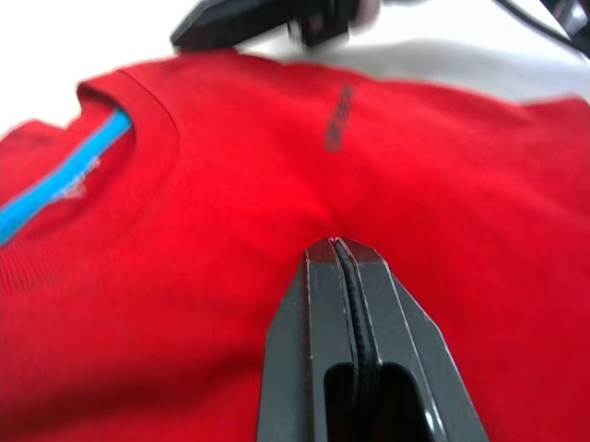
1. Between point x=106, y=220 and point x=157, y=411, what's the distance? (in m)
0.057 m
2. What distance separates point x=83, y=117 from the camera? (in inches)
5.9 in
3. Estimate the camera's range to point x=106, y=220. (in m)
0.104 m
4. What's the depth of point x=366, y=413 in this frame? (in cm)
5.8 cm
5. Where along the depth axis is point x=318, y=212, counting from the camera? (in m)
0.105 m
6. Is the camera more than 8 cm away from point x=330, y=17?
yes
